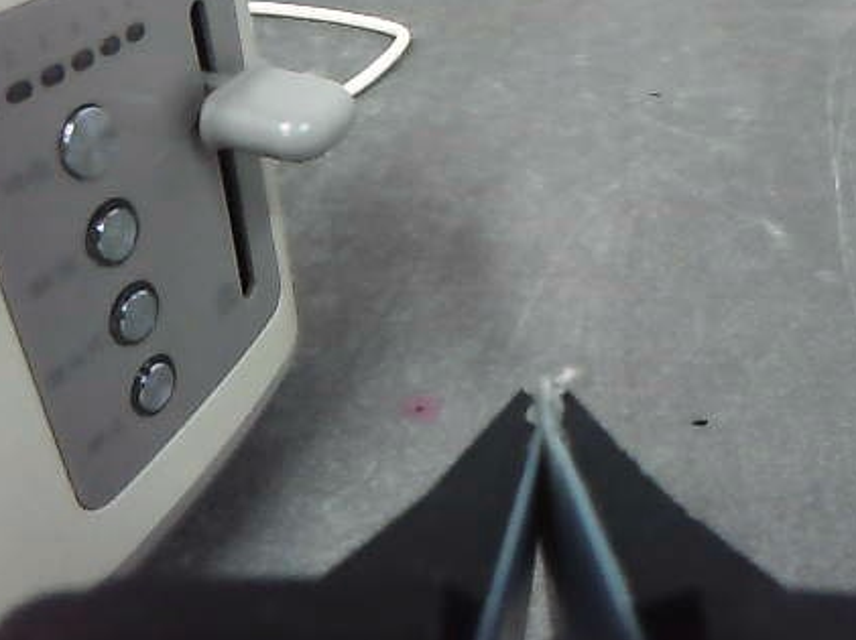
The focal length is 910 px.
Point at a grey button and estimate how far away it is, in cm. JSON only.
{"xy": [157, 376], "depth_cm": 20.8}
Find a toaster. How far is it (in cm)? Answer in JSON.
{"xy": [98, 299], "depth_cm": 18.5}
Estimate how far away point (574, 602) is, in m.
0.10
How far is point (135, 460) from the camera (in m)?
0.20
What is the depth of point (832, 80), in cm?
51.6
